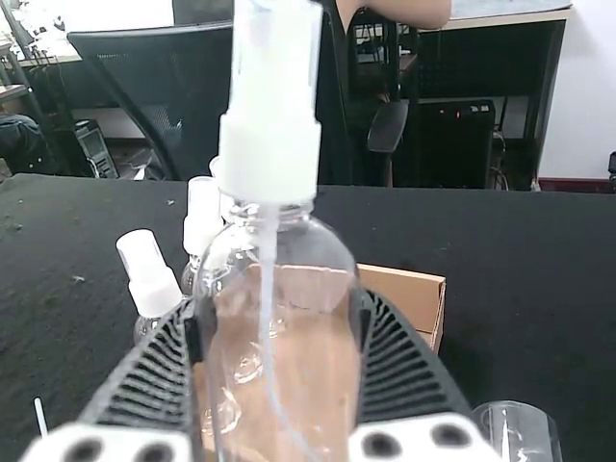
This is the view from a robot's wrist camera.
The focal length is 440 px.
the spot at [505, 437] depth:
20.0 centimeters
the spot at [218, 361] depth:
11.6 centimeters
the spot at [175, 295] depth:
22.7 centimeters
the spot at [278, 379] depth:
11.5 centimeters
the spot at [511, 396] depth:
25.7 centimeters
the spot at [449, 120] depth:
151.9 centimeters
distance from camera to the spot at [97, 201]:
53.5 centimeters
